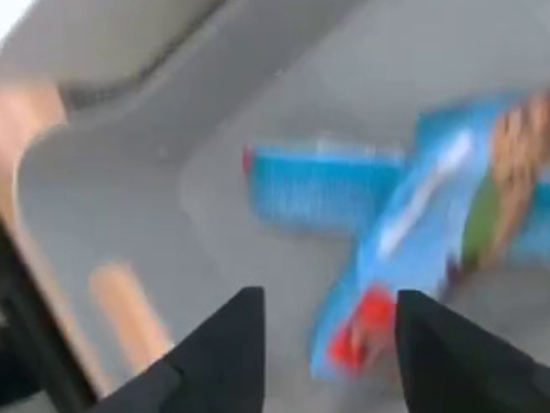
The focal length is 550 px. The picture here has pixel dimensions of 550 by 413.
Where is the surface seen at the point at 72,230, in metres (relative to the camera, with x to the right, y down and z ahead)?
(-0.067, 0.008, 0.178)

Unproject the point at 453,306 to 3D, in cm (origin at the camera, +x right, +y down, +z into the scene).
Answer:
(6.3, 3.5, 18.8)

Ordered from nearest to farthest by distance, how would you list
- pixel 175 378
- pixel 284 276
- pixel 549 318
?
pixel 175 378, pixel 549 318, pixel 284 276

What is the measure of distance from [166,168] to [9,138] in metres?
0.127

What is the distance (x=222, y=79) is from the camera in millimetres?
199

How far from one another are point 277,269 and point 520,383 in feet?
0.522

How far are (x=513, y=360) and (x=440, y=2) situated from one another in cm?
15.0

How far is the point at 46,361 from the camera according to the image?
0.941 ft

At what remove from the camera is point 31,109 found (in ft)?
0.937

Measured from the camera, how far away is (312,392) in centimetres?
21.0

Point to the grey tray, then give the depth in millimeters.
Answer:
(131, 150), 199 millimeters

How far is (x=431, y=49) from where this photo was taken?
7.42 inches

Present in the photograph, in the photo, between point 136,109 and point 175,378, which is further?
point 136,109

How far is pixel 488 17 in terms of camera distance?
0.589ft

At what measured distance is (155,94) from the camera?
0.185m

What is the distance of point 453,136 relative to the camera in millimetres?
152

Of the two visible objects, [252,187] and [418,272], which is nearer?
[418,272]

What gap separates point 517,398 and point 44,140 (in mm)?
155
